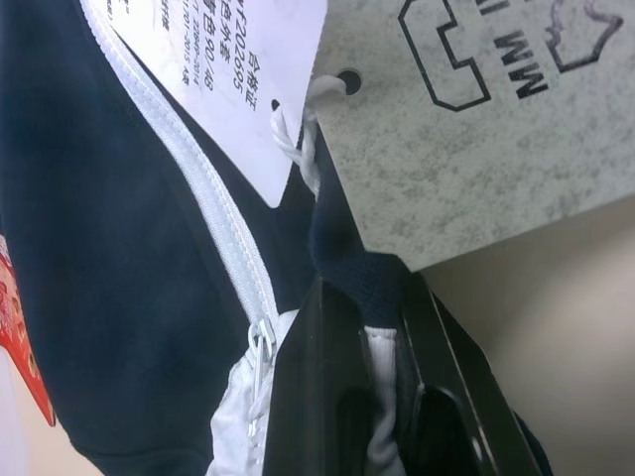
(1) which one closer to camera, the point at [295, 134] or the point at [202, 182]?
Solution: point at [295, 134]
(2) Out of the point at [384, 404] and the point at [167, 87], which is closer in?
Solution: point at [384, 404]
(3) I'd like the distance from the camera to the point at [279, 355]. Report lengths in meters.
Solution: 0.066
